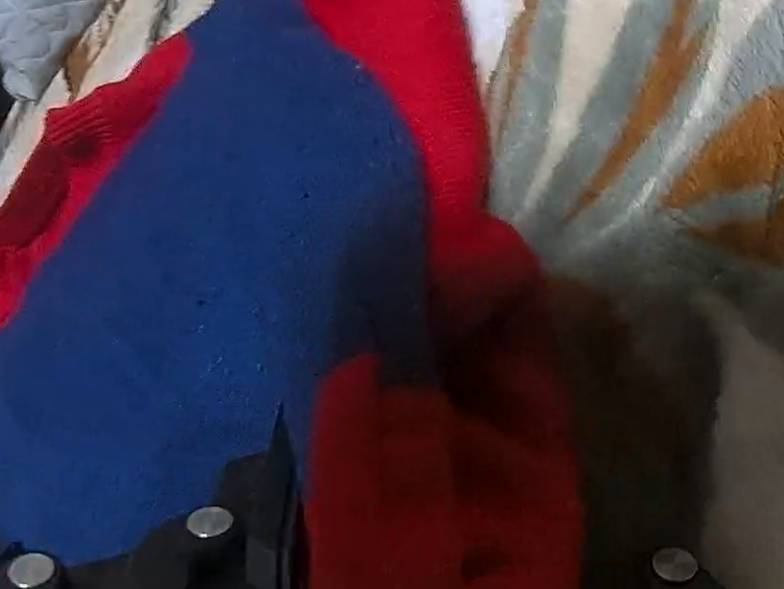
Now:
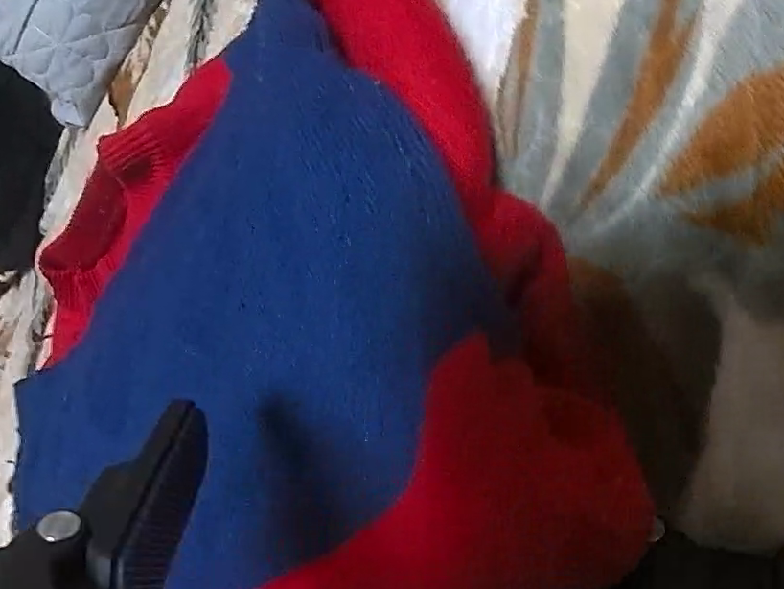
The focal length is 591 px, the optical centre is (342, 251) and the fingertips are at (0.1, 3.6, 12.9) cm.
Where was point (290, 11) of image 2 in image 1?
out of view
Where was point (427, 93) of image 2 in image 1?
[413, 82]
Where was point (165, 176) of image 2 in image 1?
[112, 155]
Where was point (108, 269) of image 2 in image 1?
[43, 249]
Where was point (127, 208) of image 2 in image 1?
[69, 187]
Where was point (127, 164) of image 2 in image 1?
[74, 140]
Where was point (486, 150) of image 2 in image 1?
[472, 145]
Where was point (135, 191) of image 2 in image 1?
[79, 169]
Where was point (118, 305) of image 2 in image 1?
[50, 288]
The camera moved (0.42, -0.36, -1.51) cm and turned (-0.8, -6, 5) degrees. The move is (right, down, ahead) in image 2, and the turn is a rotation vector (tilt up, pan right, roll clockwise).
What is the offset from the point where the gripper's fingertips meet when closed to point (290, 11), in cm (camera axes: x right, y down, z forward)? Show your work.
In image 1: out of view, so can't triangulate
Estimated depth ≈ 19.2 cm
Right of the camera ≈ -1.8 cm
Down from the camera ≈ -8.3 cm
Offset = (right, down, depth) - fingertips = (-1.8, -8.3, 19.2) - (0.1, 3.6, 12.9) = (-1.9, -11.9, 6.3) cm
Would the fingertips close on that exact spot? no
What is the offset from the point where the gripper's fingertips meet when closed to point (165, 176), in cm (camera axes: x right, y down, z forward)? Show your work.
In image 1: (112, 155)
Lens distortion: too large to triangulate
Estimated depth ≈ 30.6 cm
Right of the camera ≈ -9.6 cm
Down from the camera ≈ -4.0 cm
Offset = (right, down, depth) - fingertips = (-9.6, -4.0, 30.6) - (0.1, 3.6, 12.9) = (-9.7, -7.6, 17.7) cm
Would the fingertips close on that exact spot? no
